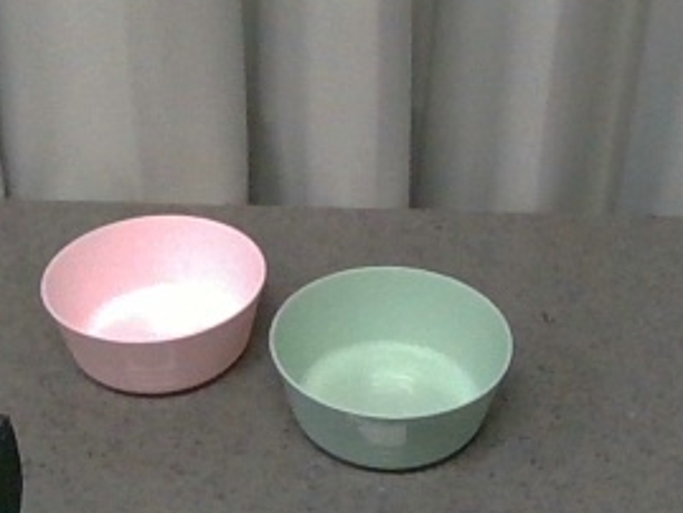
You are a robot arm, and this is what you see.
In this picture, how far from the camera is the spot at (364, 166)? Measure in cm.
Roughly 69.4 centimeters from the viewpoint.

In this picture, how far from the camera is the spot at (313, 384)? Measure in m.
Around 0.528 meters.

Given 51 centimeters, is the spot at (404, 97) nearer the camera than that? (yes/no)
no

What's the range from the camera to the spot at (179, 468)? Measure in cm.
The depth is 48.7 centimeters.

